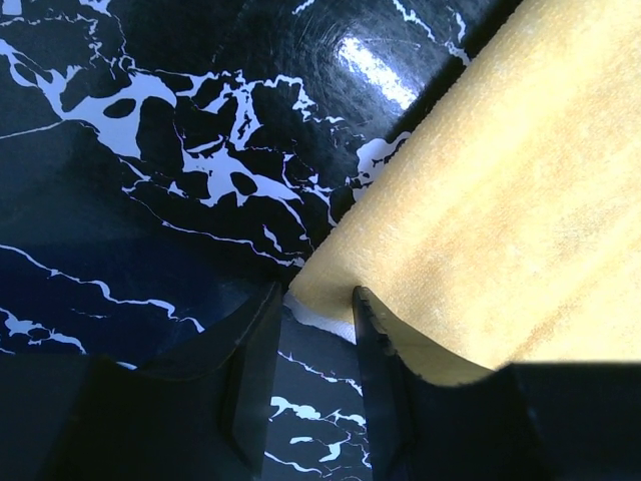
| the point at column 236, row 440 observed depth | 8.0 cm |
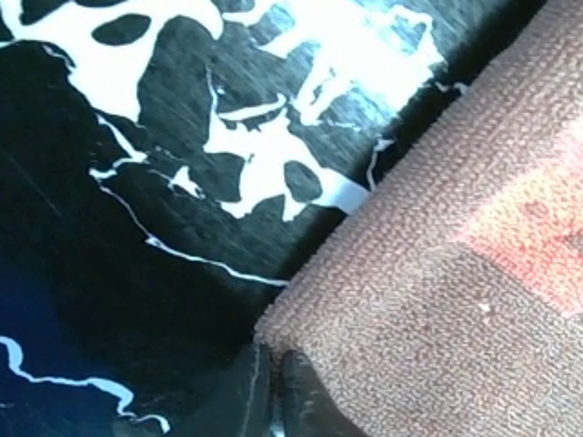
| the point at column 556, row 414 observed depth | 16.4 cm |
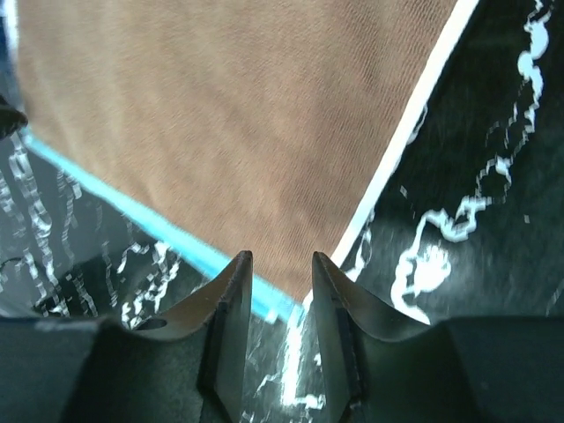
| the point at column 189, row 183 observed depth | 20.2 cm |
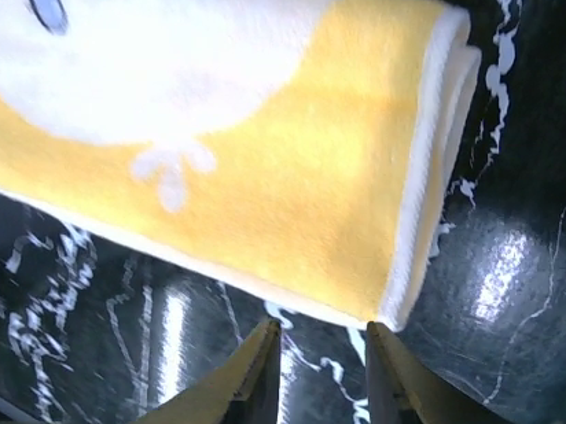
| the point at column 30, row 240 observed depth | 31.6 cm |
